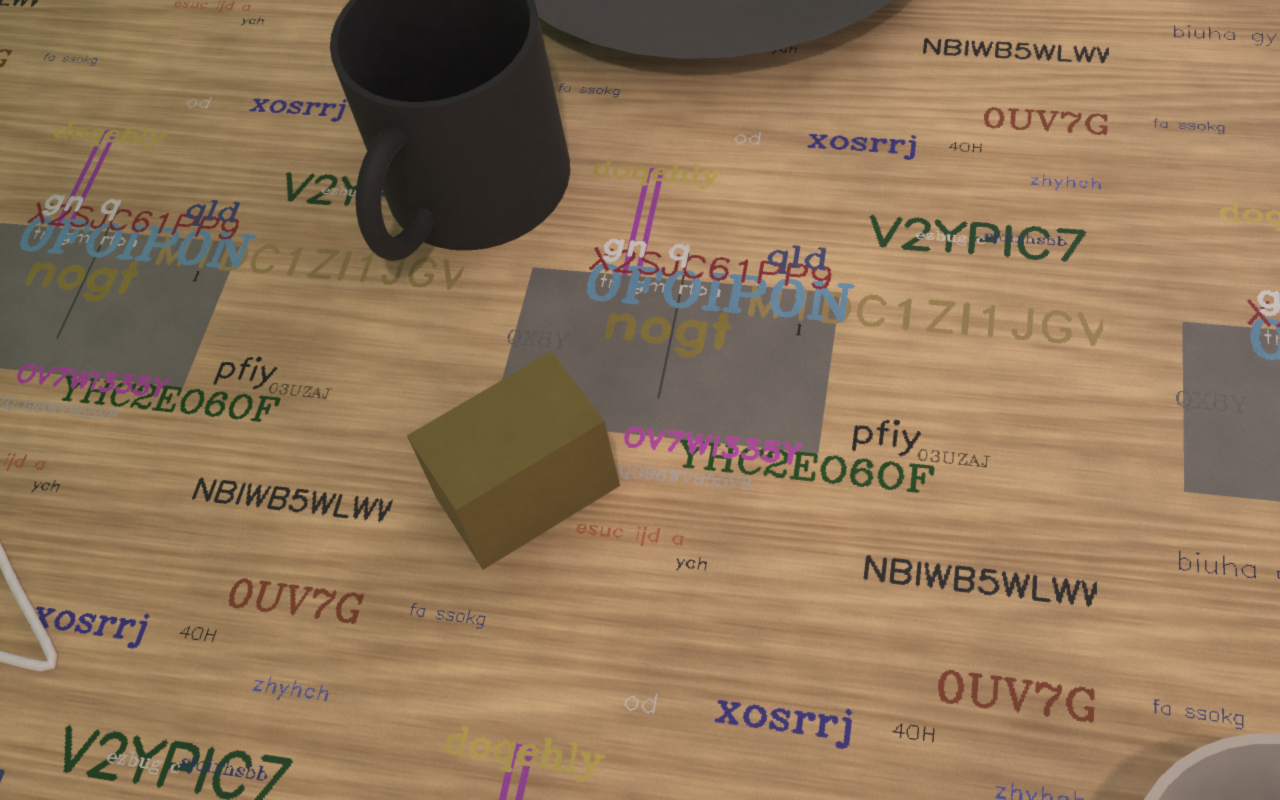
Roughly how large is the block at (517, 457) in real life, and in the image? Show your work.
True span ≈ 6.5 cm
Opposite edges: (441, 504), (595, 410)
Apparent span = √((595 − 441)² + (504 − 410)²) = 180 px
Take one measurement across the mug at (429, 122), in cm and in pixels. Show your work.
True span ≈ 8.2 cm
Opposite edges: (360, 133), (556, 102)
Apparent span = √((556 − 360)² + (133 − 102)²) = 198 px
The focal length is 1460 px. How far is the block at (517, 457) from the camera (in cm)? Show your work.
Depth = focal length × true span / apparent span = 1460 × 6.5 / 180 = 52.7 cm
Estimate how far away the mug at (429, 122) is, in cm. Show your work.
Depth = focal length × true span / apparent span = 1460 × 8.2 / 198 = 60.5 cm
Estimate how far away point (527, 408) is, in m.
0.53
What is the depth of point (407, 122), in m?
0.57
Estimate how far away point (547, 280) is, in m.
0.62
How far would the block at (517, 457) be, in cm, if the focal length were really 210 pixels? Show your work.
Depth = focal length × true span / apparent span = 210 × 6.5 / 180 = 7.6 cm
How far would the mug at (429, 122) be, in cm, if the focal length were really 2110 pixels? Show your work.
Depth = focal length × true span / apparent span = 2110 × 8.2 / 198 = 87.4 cm
